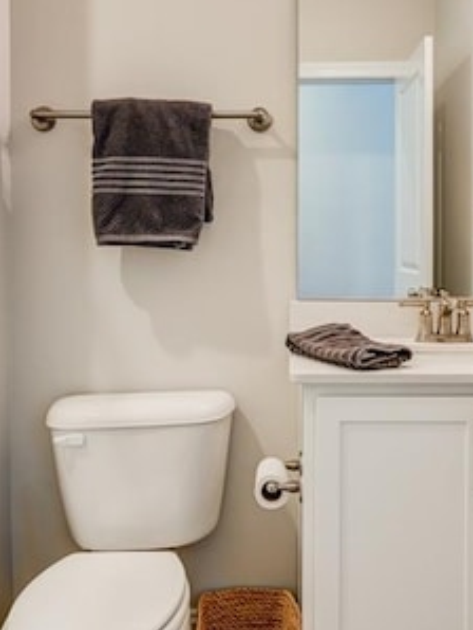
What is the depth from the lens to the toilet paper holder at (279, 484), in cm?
154.9
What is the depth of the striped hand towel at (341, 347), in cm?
147.4
